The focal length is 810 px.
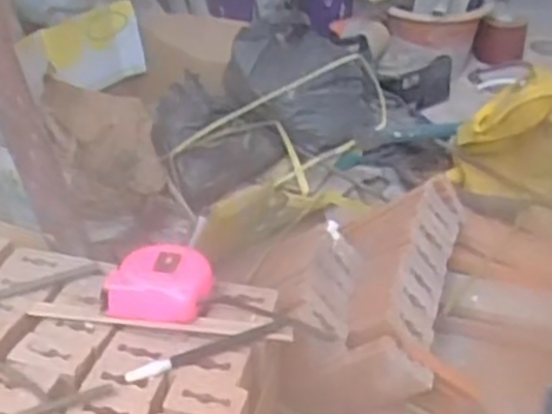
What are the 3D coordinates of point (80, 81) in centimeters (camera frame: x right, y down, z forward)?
(-35.0, -22.5, 142.6)

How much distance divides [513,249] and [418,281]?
0.206m

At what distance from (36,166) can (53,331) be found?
0.171 meters

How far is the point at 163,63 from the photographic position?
1.511 metres

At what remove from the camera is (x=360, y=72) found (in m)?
1.328

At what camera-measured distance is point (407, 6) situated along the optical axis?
172.0 centimetres

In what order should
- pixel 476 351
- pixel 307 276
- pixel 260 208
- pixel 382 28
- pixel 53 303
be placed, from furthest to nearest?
pixel 382 28 → pixel 260 208 → pixel 476 351 → pixel 307 276 → pixel 53 303

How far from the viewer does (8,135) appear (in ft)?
2.501

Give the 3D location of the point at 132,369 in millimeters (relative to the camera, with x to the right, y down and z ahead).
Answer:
(-121, 136, 684)

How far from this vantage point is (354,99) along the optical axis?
1365 mm

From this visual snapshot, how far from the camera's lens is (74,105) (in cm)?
133.6

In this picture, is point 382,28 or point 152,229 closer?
point 152,229

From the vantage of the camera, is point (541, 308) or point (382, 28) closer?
point (541, 308)

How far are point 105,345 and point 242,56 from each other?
72.5 centimetres

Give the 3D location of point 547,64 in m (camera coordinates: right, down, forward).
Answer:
(0.663, -0.349, 1.981)

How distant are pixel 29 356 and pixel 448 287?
50.7 cm

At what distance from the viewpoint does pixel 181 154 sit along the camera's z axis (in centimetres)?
123.1

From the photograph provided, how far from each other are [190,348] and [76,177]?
1.902 feet

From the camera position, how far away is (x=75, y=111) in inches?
52.28

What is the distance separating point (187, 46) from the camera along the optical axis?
149.5 centimetres

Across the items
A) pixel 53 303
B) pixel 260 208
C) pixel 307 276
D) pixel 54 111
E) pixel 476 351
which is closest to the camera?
pixel 53 303

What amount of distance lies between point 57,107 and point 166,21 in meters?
0.315

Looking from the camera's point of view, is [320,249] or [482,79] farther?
[482,79]
